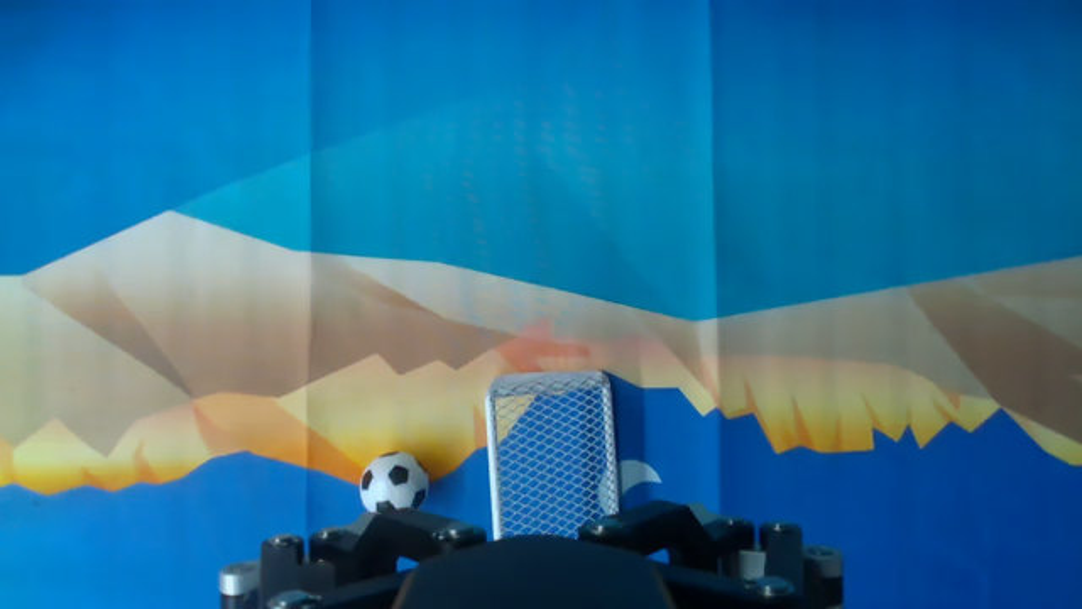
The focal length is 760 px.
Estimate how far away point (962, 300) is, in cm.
41.0
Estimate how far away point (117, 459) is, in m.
0.401
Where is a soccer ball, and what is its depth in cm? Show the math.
Pixel: (396, 476)
Endpoints: (360, 482), (428, 482)
Size in the image = 428 - 360 = 68 px
Real size: about 3.3 cm
Depth = focal length * real size / size in the image = 760 * 3.3 / 68 = 36.9 cm
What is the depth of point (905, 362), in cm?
40.9
